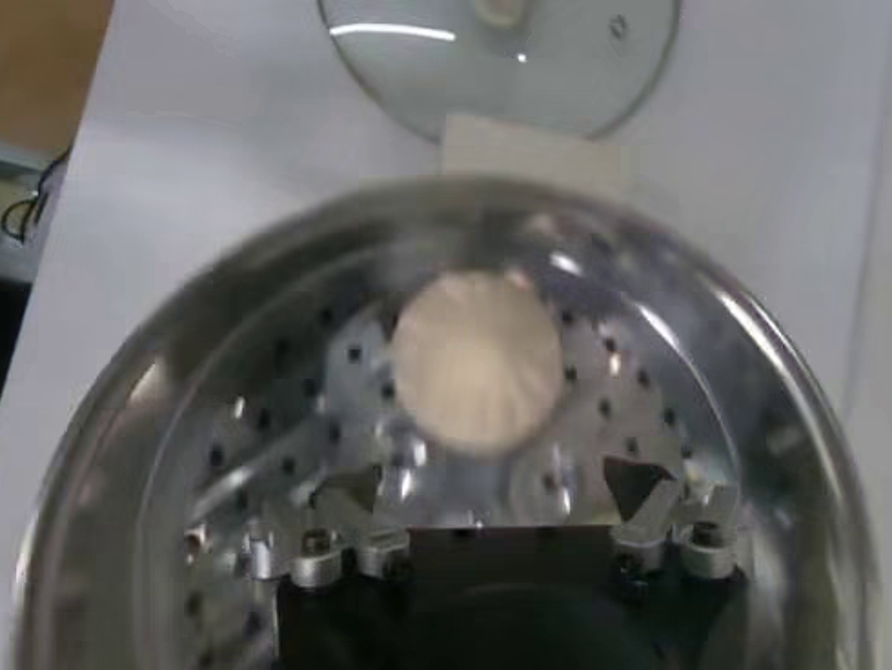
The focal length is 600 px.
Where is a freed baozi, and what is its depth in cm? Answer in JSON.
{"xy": [476, 366], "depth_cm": 23.6}
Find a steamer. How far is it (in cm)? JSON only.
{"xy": [767, 456], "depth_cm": 24.5}
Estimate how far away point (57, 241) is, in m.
0.401
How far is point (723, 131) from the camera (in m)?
0.477
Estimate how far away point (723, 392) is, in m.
0.257
